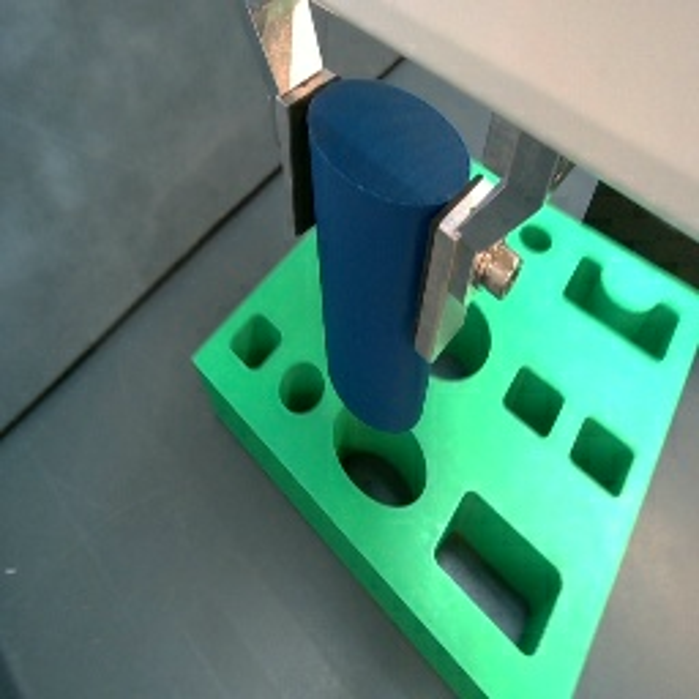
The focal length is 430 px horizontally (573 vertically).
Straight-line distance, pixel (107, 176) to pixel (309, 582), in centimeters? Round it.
~27 cm
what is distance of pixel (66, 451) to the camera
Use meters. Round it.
~0.29 m
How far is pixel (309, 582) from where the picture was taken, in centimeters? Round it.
~25 cm
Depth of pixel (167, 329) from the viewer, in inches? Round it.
~13 in
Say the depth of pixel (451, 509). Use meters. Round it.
~0.22 m
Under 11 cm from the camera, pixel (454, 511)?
No
